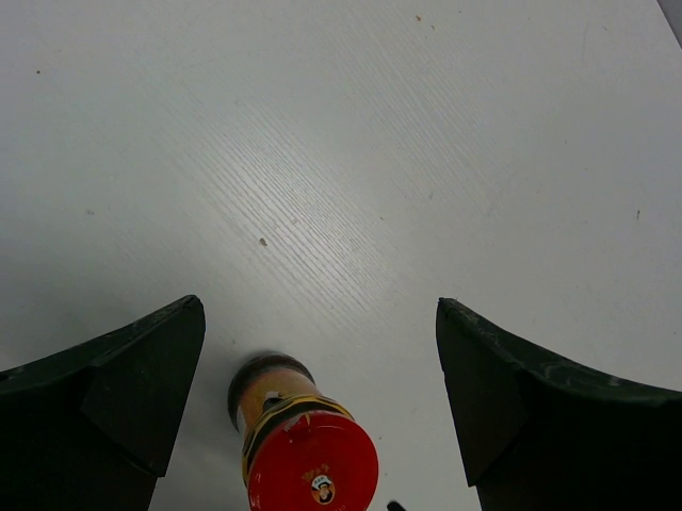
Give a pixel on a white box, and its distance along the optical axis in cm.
Not in view.
I'd like the distance from the camera to the spot at pixel x=406, y=465. Answer in cm.
36.9
Out of the spot at pixel x=95, y=474 and the spot at pixel x=634, y=22, which is closer in?
spot at pixel x=95, y=474
